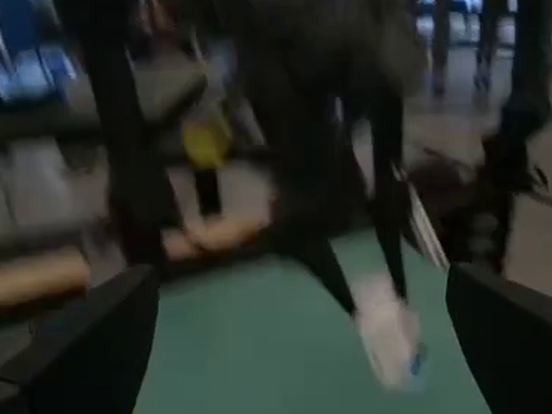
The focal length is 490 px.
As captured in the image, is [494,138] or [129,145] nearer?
[129,145]

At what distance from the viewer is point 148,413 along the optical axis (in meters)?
0.45

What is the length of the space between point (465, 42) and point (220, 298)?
394.3 cm

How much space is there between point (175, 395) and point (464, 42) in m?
4.09

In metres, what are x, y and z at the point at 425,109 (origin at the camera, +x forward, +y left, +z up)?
(3.950, -1.209, 0.787)

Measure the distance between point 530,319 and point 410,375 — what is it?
0.32 meters

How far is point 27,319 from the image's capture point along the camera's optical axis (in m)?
0.59

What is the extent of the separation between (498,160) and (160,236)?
21.62 inches

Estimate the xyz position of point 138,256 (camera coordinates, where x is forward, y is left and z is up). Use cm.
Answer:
(62.7, 17.9, -6.4)

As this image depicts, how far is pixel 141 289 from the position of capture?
0.312 ft

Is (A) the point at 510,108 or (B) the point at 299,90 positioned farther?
(A) the point at 510,108

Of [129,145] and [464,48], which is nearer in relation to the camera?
[129,145]

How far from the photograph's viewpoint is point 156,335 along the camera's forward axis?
1.809ft

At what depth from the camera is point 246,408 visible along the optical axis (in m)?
0.45

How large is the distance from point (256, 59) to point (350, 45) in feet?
0.26

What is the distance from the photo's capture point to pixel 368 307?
370 mm

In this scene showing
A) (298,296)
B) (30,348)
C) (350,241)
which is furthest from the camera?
(350,241)

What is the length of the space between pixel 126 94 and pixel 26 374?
52.2 centimetres

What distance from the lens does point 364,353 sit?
50.5 cm

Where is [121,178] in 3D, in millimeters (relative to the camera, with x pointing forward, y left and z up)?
(576, 185, 34)

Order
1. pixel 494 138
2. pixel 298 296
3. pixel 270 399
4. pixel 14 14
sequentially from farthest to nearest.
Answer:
1. pixel 14 14
2. pixel 494 138
3. pixel 298 296
4. pixel 270 399

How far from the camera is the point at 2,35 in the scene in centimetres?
91.7

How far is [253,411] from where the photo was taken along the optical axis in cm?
44.7
